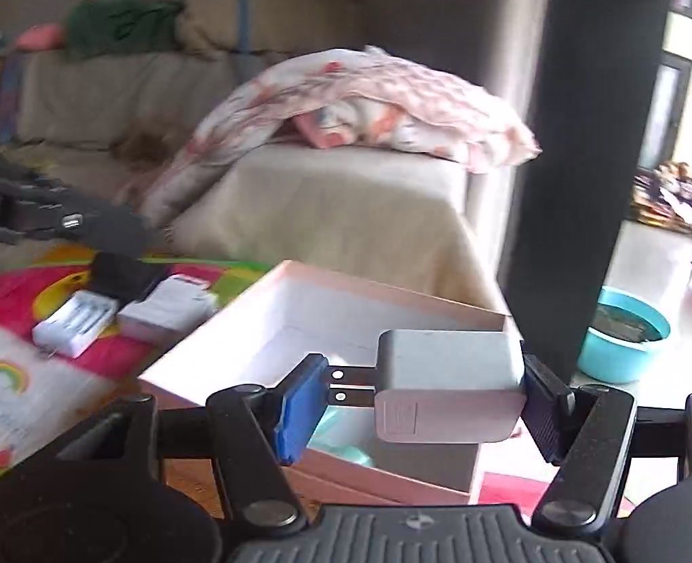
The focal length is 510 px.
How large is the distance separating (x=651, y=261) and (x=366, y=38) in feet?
6.198

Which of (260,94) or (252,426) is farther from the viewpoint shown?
(260,94)

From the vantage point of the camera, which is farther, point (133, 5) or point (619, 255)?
point (619, 255)

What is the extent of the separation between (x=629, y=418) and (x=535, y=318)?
107.2 centimetres

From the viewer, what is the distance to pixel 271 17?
1.029 metres

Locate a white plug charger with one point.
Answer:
[447, 384]

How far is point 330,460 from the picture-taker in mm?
239

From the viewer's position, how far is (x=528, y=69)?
2.416 ft

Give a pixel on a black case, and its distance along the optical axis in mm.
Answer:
(120, 272), 429 mm

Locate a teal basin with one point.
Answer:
(623,340)

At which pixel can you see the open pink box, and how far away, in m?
(208, 350), 0.337 m

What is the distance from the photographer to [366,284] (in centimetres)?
41.2

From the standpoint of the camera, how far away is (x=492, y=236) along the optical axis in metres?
0.840

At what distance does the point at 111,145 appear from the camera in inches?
46.37

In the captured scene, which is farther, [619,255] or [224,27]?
[619,255]

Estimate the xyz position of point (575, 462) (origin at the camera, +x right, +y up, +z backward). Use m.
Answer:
(0.032, -0.027, -0.063)

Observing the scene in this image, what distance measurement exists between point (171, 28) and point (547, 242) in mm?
1005

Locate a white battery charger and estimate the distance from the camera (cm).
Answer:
[72, 322], 39.5 cm

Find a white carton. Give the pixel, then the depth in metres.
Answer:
(164, 305), 0.420 metres

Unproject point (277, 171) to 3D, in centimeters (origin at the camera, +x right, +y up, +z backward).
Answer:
(-7.3, 11.3, -51.8)

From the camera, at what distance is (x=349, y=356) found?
0.428m

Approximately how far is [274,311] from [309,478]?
0.641 ft

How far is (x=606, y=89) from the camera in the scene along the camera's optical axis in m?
0.827
